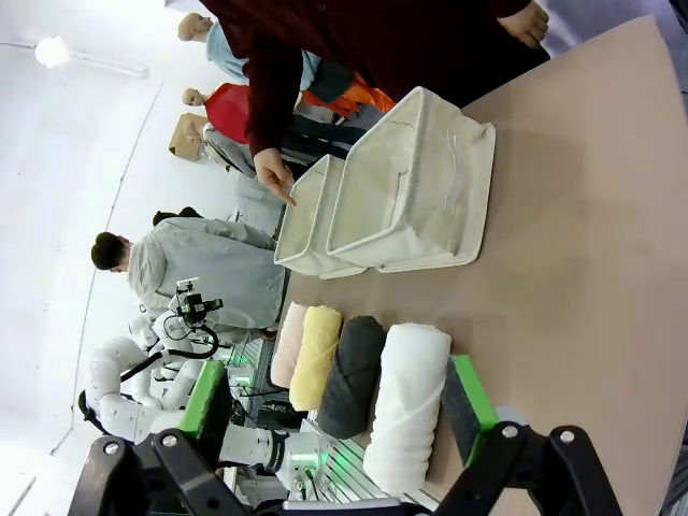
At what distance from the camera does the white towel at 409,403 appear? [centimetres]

Maybe 45.0 cm.

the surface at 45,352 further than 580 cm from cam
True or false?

false

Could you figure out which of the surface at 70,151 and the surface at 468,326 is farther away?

The surface at 70,151 is deeper.

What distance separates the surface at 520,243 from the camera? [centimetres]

Roughly 43.8 cm.

